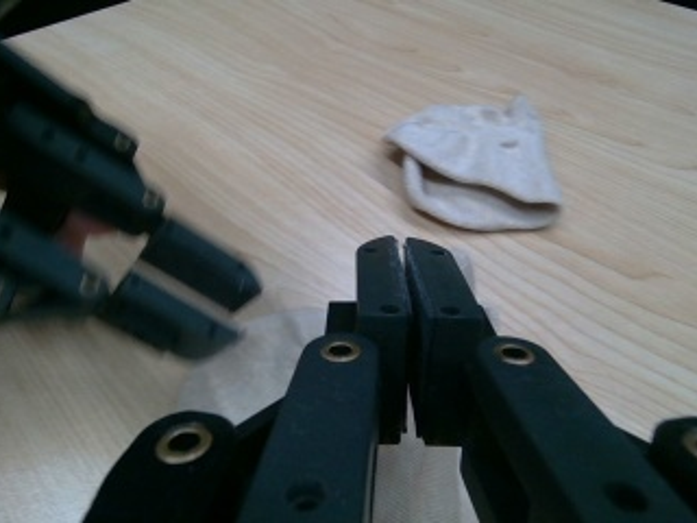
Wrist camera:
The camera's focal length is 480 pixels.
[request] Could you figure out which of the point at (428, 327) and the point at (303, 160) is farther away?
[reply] The point at (303, 160).
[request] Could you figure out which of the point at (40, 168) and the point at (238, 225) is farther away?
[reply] The point at (238, 225).
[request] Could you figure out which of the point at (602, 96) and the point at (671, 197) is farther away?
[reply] The point at (602, 96).
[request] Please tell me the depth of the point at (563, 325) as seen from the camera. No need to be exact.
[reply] 20cm.
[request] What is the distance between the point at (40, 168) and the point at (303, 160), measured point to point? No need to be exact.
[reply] 15cm.
